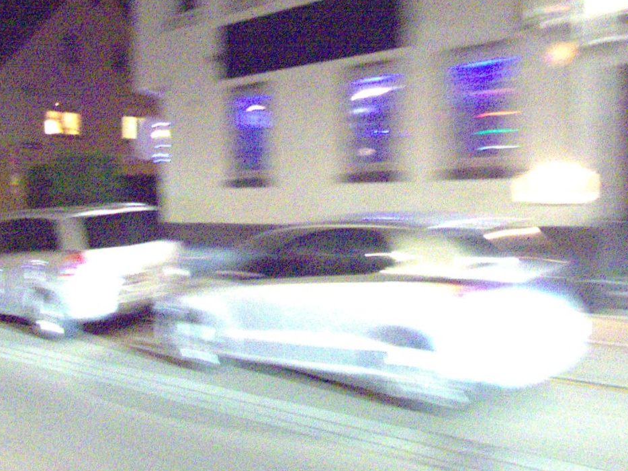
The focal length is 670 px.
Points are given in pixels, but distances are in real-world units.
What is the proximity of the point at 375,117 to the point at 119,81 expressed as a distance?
886 inches

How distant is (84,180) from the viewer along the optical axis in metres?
15.1

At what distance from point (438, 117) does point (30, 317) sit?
6193 mm

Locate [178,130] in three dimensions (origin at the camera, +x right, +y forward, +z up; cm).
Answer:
(-273, 1337, 205)

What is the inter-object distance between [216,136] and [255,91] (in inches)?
48.2

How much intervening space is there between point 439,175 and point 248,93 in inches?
167

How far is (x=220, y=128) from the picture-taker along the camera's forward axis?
12.6m

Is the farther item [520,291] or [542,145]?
[542,145]

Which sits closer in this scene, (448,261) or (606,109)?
(448,261)

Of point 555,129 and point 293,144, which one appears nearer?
point 555,129

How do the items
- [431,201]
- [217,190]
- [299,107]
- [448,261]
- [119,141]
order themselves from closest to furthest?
[448,261] < [431,201] < [299,107] < [217,190] < [119,141]

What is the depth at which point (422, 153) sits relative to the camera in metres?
9.92

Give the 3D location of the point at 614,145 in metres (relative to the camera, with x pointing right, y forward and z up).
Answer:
(3.75, 8.45, 1.09)

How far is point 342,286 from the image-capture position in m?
5.34

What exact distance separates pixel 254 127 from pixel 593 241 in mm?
6128

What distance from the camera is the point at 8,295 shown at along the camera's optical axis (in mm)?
8626

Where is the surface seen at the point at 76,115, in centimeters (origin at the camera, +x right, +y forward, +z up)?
(-1032, 2855, 506)

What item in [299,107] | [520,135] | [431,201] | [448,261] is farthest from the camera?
[299,107]

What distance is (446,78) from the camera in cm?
966

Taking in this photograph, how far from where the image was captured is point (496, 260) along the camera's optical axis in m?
4.87

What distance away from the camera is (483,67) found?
945 cm

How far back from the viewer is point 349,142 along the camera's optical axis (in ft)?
35.3

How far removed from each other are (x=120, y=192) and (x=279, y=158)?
17.2ft
